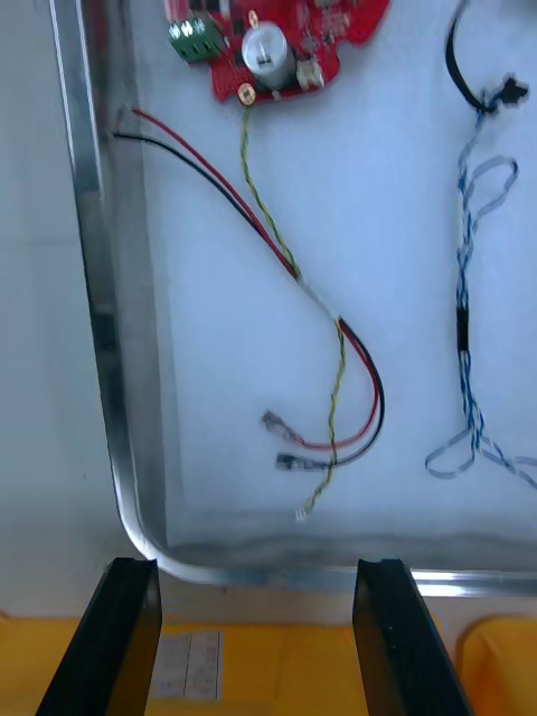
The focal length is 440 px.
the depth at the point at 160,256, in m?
0.197m
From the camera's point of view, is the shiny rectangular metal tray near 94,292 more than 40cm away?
no
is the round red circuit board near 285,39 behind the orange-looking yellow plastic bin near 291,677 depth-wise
no
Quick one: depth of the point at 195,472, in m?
0.218m
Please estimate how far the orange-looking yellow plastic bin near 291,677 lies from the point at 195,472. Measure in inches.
4.3in
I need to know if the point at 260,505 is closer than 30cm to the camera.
yes
